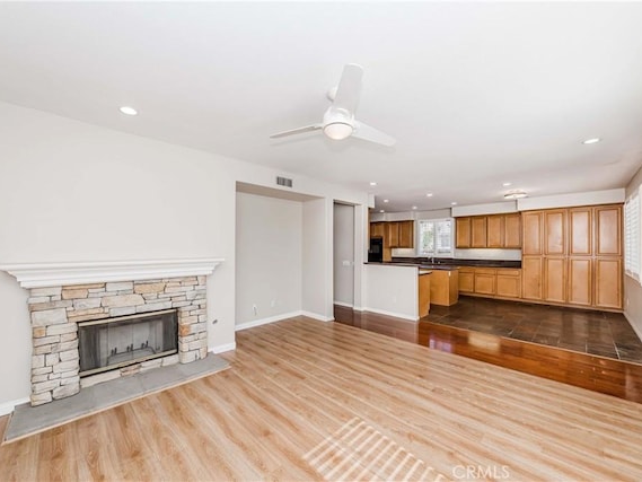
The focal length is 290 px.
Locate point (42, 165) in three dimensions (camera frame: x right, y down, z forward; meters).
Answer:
(-2.56, -0.70, 2.68)

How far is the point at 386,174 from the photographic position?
4.73 m

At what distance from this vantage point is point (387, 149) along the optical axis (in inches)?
139

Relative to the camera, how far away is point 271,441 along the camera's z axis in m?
2.13

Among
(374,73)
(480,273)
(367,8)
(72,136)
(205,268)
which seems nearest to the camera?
(367,8)

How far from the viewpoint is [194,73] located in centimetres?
204

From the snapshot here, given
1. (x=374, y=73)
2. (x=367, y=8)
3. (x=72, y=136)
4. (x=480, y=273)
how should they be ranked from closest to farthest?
(x=367, y=8), (x=374, y=73), (x=72, y=136), (x=480, y=273)

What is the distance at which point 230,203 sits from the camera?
396cm

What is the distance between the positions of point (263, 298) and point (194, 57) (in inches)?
156

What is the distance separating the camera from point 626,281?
18.0ft

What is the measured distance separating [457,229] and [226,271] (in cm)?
693

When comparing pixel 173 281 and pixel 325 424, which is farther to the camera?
pixel 173 281

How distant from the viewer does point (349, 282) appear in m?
6.55

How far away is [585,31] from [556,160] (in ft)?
9.71

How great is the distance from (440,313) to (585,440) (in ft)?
12.9

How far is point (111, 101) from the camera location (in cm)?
245

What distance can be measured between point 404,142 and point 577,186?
15.5ft

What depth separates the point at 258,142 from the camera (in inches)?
132

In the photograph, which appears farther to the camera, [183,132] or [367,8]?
[183,132]

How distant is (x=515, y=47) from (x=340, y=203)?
4612 millimetres

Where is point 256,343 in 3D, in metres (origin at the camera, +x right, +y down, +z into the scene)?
(-0.92, 1.48, 4.15)

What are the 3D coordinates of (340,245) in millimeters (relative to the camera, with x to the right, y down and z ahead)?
(452, 106, 6675)
